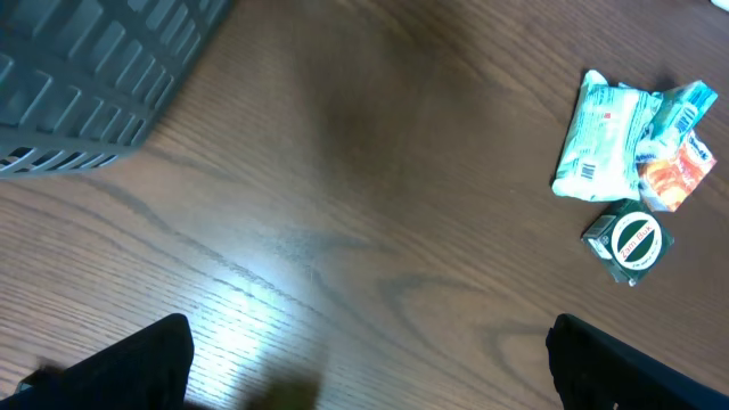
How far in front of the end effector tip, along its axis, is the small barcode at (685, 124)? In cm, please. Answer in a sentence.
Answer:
Only counting the approach direction, the small barcode at (685, 124) is forward of the fingertip plane by 25.9 cm.
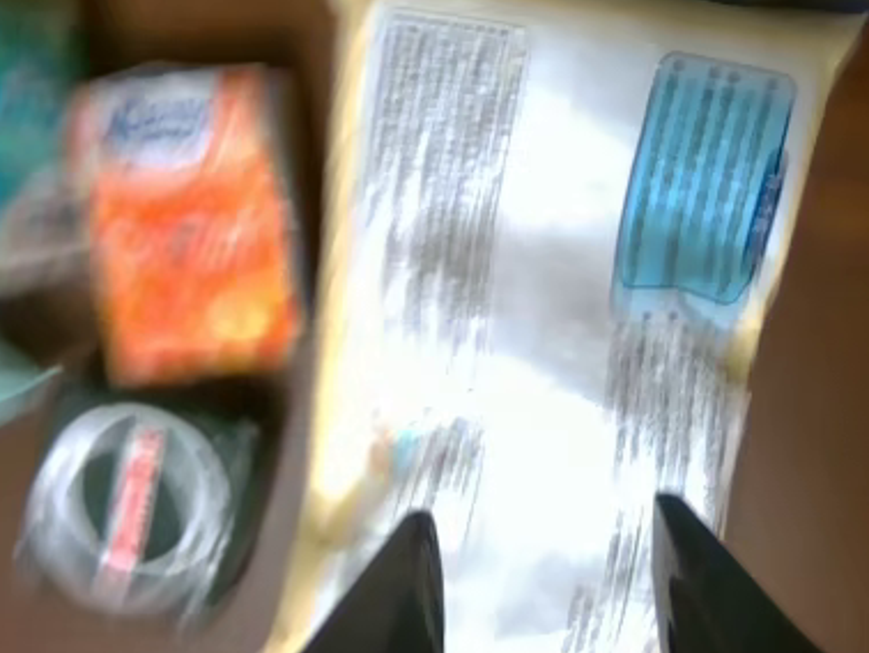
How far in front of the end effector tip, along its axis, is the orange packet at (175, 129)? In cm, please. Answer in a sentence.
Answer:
Only counting the approach direction, the orange packet at (175, 129) is forward of the fingertip plane by 11.6 cm.
